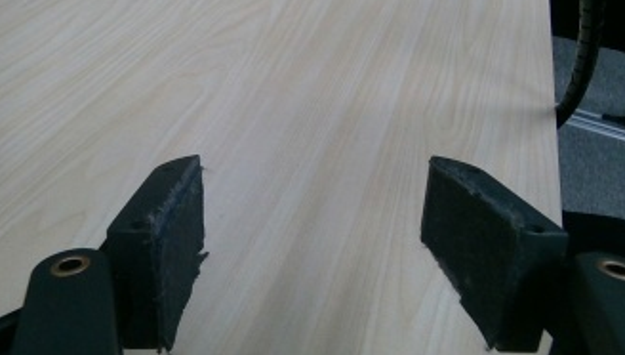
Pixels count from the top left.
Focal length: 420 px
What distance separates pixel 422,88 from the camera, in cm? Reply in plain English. The distance from the camera to pixel 422,88 is 30.3 centimetres.
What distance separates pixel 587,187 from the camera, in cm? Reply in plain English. The distance from the camera to pixel 587,187 is 119.4 centimetres.
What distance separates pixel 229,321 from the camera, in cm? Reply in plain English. The distance from the camera to pixel 229,321 is 18.2 centimetres.
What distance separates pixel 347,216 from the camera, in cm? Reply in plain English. The distance from the camera to pixel 347,216 is 22.5 centimetres.
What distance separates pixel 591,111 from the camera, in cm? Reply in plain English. The distance from the camera to pixel 591,111 is 141.1 centimetres.
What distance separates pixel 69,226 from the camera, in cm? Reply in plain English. The distance from the camera to pixel 69,226 is 20.1 centimetres.
